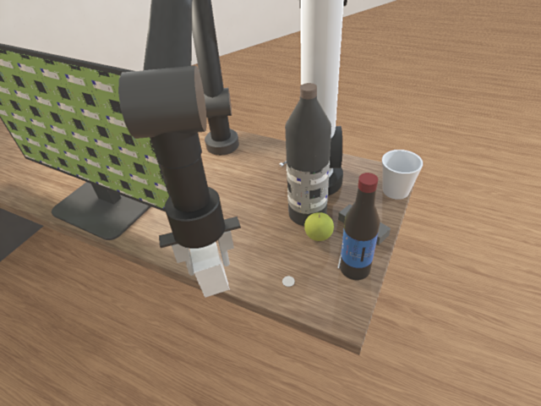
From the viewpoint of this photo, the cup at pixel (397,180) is 84 cm away.
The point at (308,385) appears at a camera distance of 121 cm.
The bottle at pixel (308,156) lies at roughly 71 cm from the camera.
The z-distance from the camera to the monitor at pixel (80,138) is 78 cm.
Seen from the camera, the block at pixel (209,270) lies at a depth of 58 cm.
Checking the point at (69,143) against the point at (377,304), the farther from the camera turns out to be the point at (377,304).
